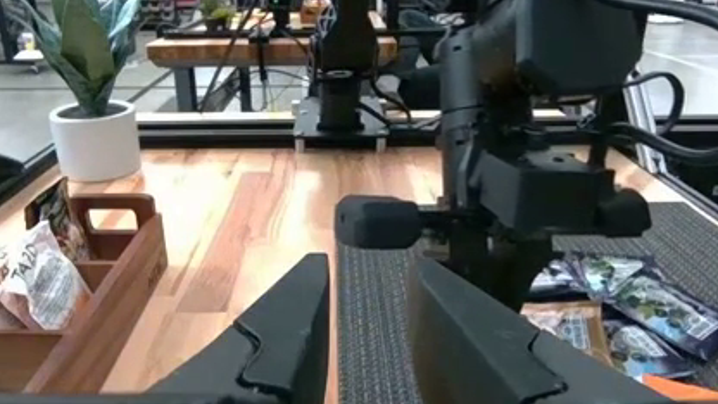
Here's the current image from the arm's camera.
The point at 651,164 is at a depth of 0.669 m.
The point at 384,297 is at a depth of 0.426 m.
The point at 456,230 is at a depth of 0.336 m.
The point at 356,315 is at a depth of 0.404 m.
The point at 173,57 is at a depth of 1.517 m.
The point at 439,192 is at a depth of 0.612 m.
